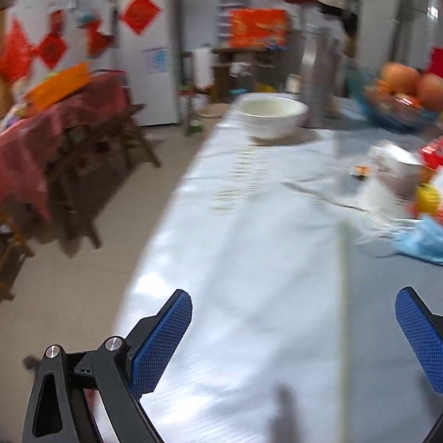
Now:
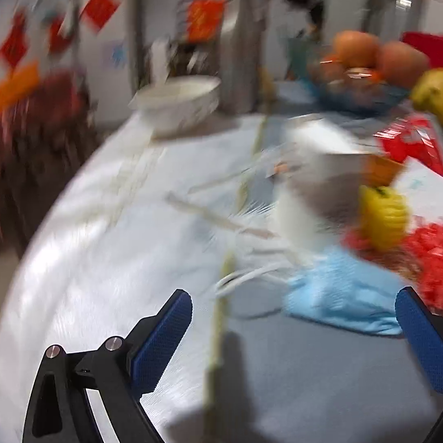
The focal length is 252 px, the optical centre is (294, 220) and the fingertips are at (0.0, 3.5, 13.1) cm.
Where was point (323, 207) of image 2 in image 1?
[399, 192]
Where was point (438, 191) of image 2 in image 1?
out of view
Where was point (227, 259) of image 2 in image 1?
[341, 221]
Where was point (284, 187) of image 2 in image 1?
[373, 182]
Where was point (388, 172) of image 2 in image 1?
[427, 175]
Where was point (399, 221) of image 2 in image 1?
[435, 202]
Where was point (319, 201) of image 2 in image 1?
[397, 189]
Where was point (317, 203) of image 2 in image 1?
[396, 190]
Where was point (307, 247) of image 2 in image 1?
[387, 215]
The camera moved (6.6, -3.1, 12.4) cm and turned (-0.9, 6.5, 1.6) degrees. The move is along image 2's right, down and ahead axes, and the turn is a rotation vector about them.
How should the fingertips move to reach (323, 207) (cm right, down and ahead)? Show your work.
In image 1: (399, 192)
Lens distortion: too large to triangulate
Depth by eye ≈ 14.2 cm
Right of the camera = (x - centre x) · depth / focal length = (323 - 294) · 14.2 / 252 = 1.6 cm
Down from the camera = (y - centre y) · depth / focal length = (207 - 220) · 14.2 / 252 = -0.7 cm
Offset = (right, down, depth) - fingertips = (1.6, -0.7, 14.2) - (0.0, 3.5, 13.1) = (1.6, -4.2, 1.1) cm
Between the fingers? no
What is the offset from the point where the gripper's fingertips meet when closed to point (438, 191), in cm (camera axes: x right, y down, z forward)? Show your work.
In image 1: out of view, so can't triangulate
Depth by eye ≈ 19.9 cm
Right of the camera ≈ 12.9 cm
Down from the camera ≈ -2.6 cm
Offset = (right, down, depth) - fingertips = (12.9, -2.6, 19.9) - (0.0, 3.5, 13.1) = (12.9, -6.1, 6.8) cm
Between the fingers? no
